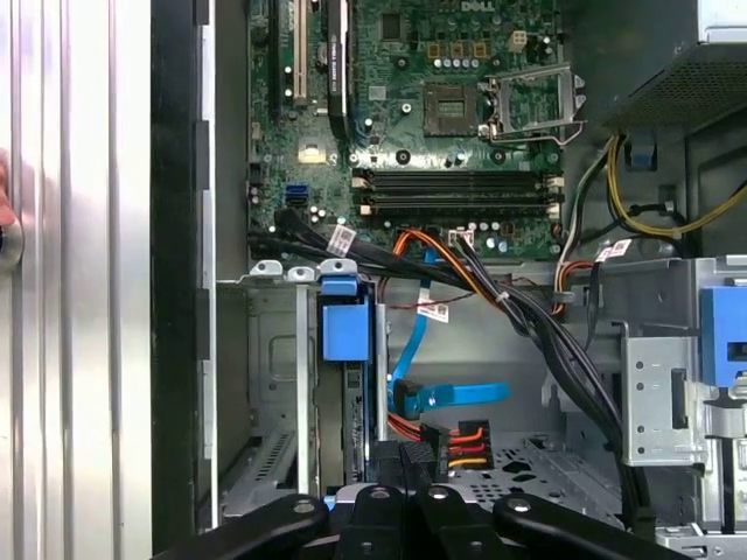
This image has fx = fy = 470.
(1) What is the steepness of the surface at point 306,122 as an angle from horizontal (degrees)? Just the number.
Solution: 2
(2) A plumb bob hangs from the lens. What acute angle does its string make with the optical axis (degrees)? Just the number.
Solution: 1
